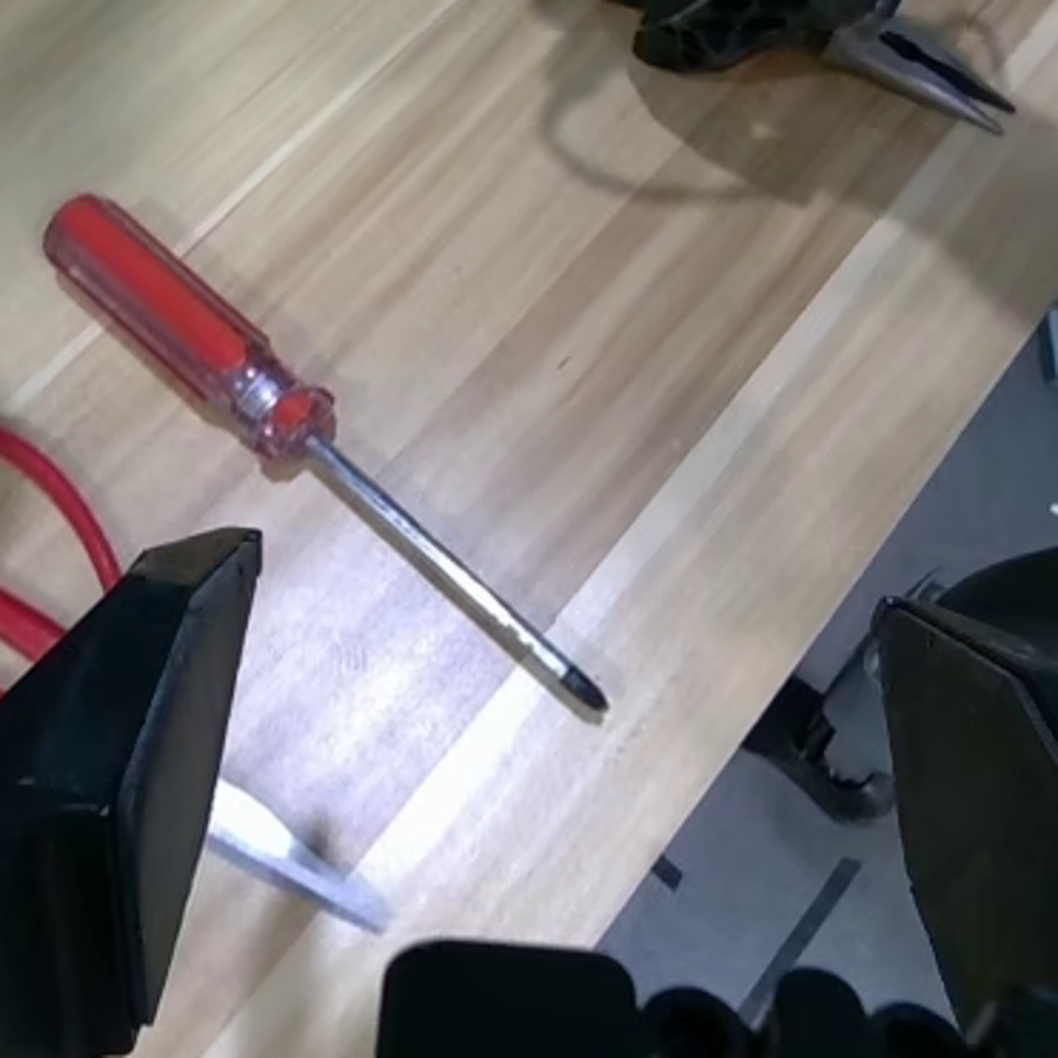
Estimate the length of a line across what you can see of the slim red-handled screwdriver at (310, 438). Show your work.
Physical size ≈ 18.1 cm
Endpoints: (57, 212), (606, 702)
Size in the image = √((606 − 57)² + (702 − 212)²) = 736 px
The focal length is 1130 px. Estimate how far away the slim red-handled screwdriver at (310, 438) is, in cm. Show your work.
Depth = focal length × physical size / size in the image = 1130 × 18.1 / 736 = 27.8 cm
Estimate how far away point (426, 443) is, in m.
0.280
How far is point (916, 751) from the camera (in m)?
0.113
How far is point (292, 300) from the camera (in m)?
0.292
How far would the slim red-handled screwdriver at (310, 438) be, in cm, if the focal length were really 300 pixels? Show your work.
Depth = focal length × physical size / size in the image = 300 × 18.1 / 736 = 7.4 cm
